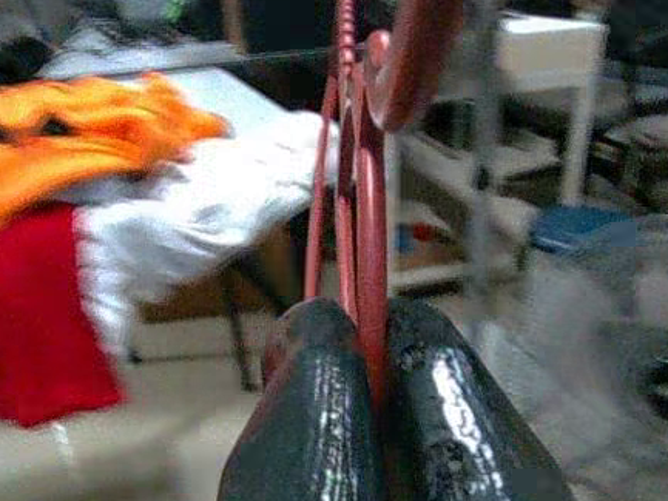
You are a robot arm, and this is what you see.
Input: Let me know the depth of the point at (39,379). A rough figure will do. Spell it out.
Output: Four hundred seventy-five millimetres.
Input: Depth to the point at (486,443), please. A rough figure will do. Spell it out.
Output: Sixty-three millimetres.
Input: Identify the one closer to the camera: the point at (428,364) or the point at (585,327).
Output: The point at (428,364).
